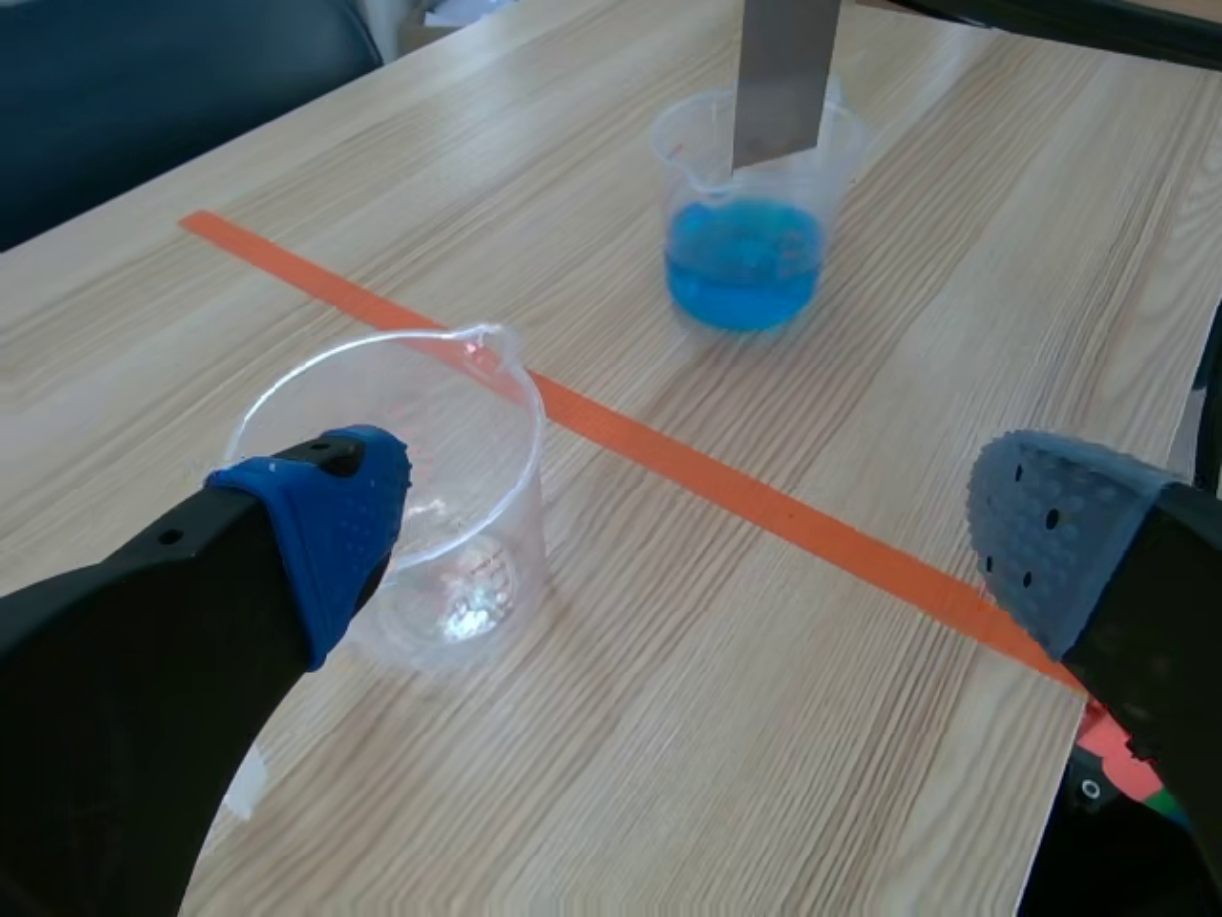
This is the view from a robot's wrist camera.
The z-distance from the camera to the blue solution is 34 cm.
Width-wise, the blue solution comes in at 7 cm.
